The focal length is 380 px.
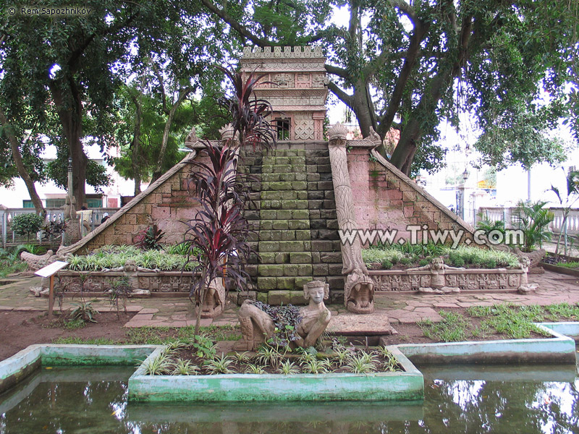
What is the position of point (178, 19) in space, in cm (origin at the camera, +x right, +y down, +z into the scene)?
(-355, -632, 1216)

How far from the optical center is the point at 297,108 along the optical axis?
1111 centimetres

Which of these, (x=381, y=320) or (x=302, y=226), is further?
(x=302, y=226)

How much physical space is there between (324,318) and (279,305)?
1.84 m

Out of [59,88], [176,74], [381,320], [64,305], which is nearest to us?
[381,320]

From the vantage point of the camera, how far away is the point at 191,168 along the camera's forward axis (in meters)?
8.58

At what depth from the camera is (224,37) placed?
14.4m

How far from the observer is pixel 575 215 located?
11.0 meters

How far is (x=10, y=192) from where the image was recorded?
2373cm

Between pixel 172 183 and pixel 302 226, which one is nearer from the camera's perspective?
pixel 302 226

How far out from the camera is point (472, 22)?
8938 millimetres

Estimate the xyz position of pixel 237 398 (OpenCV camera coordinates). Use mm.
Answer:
(-437, 1532, 3217)

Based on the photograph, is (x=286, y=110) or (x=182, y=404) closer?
(x=182, y=404)

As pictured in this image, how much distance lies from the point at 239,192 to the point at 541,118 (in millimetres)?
10412

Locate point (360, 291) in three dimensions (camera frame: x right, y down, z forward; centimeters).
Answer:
(95, 100, 513)

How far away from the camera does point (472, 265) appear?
6781mm

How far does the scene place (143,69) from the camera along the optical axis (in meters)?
12.5

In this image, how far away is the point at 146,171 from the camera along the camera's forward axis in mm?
18281

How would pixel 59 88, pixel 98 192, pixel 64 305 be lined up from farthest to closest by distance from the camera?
pixel 98 192 > pixel 59 88 > pixel 64 305

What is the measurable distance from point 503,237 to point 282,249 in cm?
550

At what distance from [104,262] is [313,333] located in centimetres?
445

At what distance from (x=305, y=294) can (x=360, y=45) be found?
883 centimetres

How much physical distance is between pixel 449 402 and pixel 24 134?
16244mm
